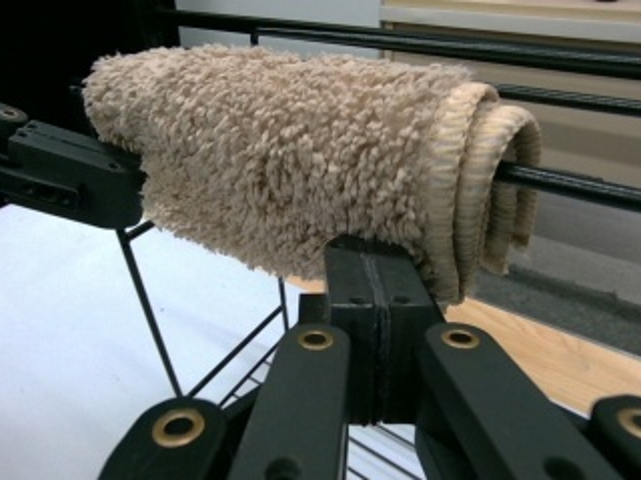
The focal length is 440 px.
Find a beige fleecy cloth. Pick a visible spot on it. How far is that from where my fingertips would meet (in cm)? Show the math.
Where the fingertips would meet: pixel (356, 265), depth ≈ 11.2 cm
Beige fleecy cloth: pixel (303, 151), depth ≈ 11.5 cm
Forward = object depth − fingertip depth = 11.5 − 11.2 = 0.3 cm
Right of the fingertips ≈ -1.4 cm
Down from the fingertips ≈ -3.0 cm
Distance = √(forward² + right² + down²) = √(0.3² + (-1.4)² + (-3.0)²) = 3.3 cm
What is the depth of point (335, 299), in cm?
7.9
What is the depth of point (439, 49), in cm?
93.4
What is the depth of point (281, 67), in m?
0.129
